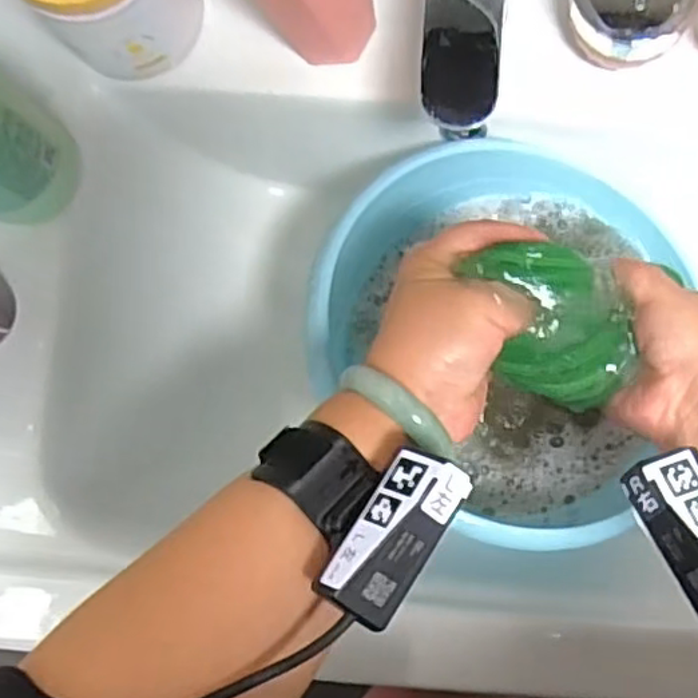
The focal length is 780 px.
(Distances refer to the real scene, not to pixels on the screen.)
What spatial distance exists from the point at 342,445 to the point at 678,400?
16.5 centimetres

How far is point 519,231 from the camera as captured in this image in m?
0.38

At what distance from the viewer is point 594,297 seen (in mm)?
373

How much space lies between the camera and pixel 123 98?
1.822 ft

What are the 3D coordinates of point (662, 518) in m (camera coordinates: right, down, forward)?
(0.134, 0.072, 0.312)

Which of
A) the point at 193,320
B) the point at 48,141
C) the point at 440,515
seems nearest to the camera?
the point at 440,515

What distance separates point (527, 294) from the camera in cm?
36.4

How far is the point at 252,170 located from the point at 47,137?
17.1 cm

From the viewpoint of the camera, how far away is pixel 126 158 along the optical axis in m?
0.56

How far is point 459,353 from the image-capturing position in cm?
35.2

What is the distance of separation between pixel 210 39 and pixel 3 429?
0.939 ft

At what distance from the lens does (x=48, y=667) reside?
29.0 centimetres

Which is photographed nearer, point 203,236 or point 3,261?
point 3,261

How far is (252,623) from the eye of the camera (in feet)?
0.99

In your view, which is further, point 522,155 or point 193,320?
point 193,320

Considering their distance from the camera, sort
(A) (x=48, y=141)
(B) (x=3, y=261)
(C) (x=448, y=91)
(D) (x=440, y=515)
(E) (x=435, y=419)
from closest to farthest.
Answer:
(D) (x=440, y=515) → (E) (x=435, y=419) → (C) (x=448, y=91) → (A) (x=48, y=141) → (B) (x=3, y=261)

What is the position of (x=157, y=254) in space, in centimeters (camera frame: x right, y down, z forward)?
(-13.3, -6.5, 58.6)

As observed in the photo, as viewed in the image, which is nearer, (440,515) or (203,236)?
(440,515)

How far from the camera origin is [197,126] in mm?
593

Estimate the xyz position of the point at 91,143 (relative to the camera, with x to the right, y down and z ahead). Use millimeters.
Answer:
(-163, -131, 547)

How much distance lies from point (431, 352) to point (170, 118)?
31.9 cm

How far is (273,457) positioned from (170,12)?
1.016ft

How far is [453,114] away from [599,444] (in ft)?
0.81
